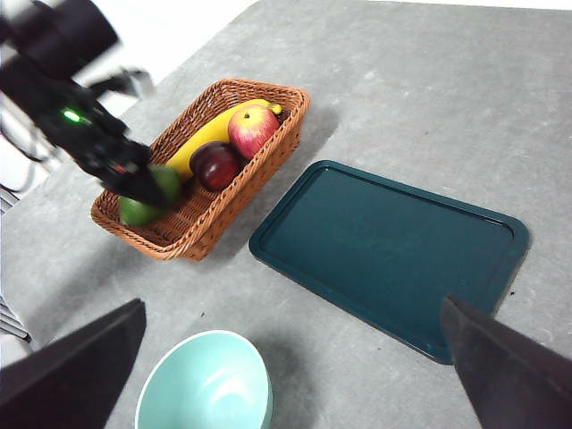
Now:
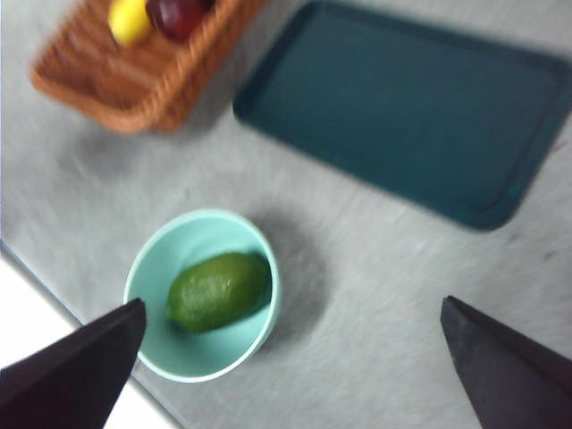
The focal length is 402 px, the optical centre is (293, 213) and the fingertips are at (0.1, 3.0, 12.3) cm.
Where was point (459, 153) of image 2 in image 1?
[430, 292]
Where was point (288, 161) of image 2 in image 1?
[290, 290]
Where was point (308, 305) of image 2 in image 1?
[296, 426]
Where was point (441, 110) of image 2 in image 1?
[417, 255]
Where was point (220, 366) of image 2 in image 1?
out of view
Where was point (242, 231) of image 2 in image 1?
[245, 351]
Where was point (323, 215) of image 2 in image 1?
[316, 340]
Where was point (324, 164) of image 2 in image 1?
[320, 295]
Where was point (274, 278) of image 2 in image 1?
[268, 394]
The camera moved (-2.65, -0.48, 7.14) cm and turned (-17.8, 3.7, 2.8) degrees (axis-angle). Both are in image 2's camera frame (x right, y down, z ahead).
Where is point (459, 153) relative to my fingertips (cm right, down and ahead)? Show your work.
Match in image 1: (430, 292)
Lens distortion: small
Corrected for the turn = (430, 292) rotated by (17.8, -3.7, -2.8) degrees = (401, 160)
Disparity in x = 401 - 459 = -58 px
Pixels from centre = 401 - 293 = 108 px
Depth = (focal length · move right - pixels from centre · move ahead) / disparity = (402 · (-2.65) - 108 · 7.14) / (-58) = (-1065.3 - 771.12) / (-58) = -1836.42 / (-58) = 31.7 cm
Right of the camera = (x - centre x) · depth / focal length = (459 - 293) · 31.7 / 402 = 13.1 cm
Down from the camera = (y - centre y) · depth / focal length = (153 - 213) · 31.7 / 402 = -4.7 cm
Offset = (right, down, depth) - fingertips = (13.1, -4.7, 31.7) - (0.1, 3.0, 12.3) = (13.0, -7.7, 19.4) cm
Between the fingers? no
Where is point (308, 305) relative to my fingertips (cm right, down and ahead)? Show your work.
Match in image 1: (296, 426)
Lens distortion: small
Corrected for the turn = (296, 426) rotated by (17.8, -3.7, -2.8) degrees = (277, 285)
Disparity in x = 277 - 308 = -31 px
Pixels from centre = 277 - 293 = -16 px
Depth = (focal length · move right - pixels from centre · move ahead) / disparity = (402 · (-2.65) - (-16) · 7.14) / (-31) = (-1065.3 - (-114.24)) / (-31) = -951.06 / (-31) = 30.7 cm
Right of the camera = (x - centre x) · depth / focal length = (308 - 293) · 30.7 / 402 = 1.1 cm
Down from the camera = (y - centre y) · depth / focal length = (305 - 213) · 30.7 / 402 = 7.0 cm
Offset = (right, down, depth) - fingertips = (1.1, 7.0, 30.7) - (0.1, 3.0, 12.3) = (1.0, 4.0, 18.4) cm
Between the fingers? no
